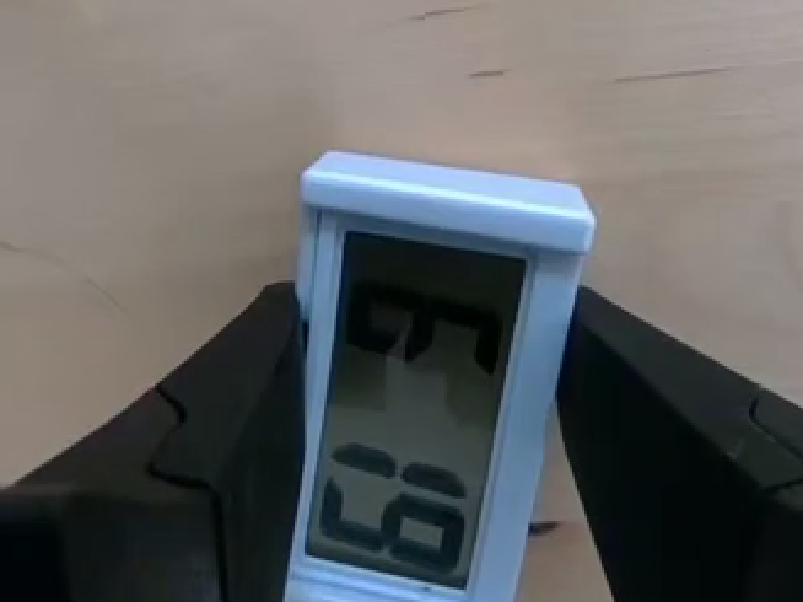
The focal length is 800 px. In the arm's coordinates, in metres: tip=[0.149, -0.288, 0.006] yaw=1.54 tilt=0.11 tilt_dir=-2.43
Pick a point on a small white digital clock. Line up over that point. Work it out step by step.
Small white digital clock: at (440, 254)
Where the gripper would land: (425, 323)
Gap right in the image ≈ 0.002 m
Gap up in the image ≈ 0.015 m
Image right, in the arm's axes = (cos(yaw), sin(yaw)) = (cos(1.54), sin(1.54)) = (0.031, 1.000)
Image up, in the arm's axes = (-sin(yaw), cos(yaw)) = (-1.000, 0.031)
Move = gap right × image right + gap up × image up = 0.002 × (0.031, 1.000) + 0.015 × (-1.000, 0.031) = (-0.015, 0.002) m
Target = tip + move = (0.149, -0.288) + (-0.015, 0.002) = (0.134, -0.286) m
Length of the move = √((-0.015)² + 0.002²) = 0.015 m
Lined up to begin with (within 0.02 m)? 0.015 < 0.02, so yes
